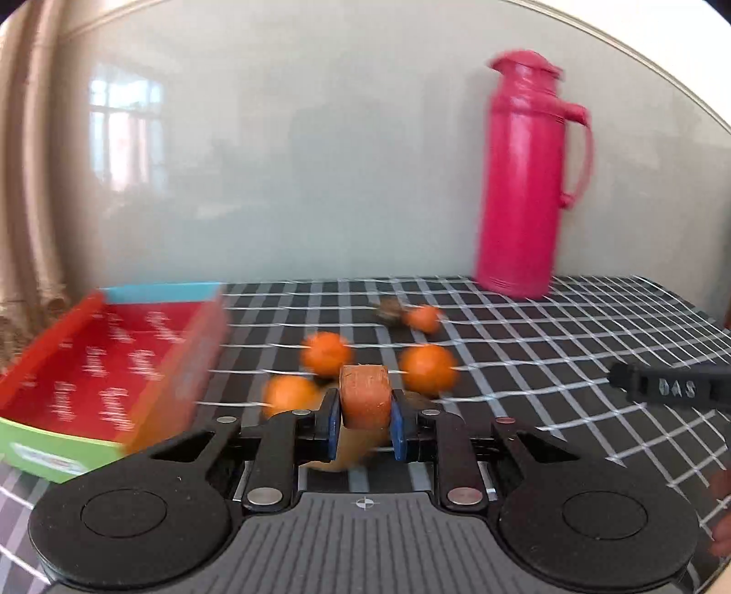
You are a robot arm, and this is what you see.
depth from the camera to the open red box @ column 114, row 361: Approximately 11.4 inches.
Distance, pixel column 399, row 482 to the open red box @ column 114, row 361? Approximately 12.1 inches.
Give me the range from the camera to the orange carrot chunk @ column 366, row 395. Approximately 5.1 inches.
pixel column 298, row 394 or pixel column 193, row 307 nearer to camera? Pixel column 298, row 394.
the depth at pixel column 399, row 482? Approximately 7.8 inches.
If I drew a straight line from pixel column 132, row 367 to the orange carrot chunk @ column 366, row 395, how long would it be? Approximately 11.1 inches.
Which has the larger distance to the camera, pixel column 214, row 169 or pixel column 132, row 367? Pixel column 214, row 169.
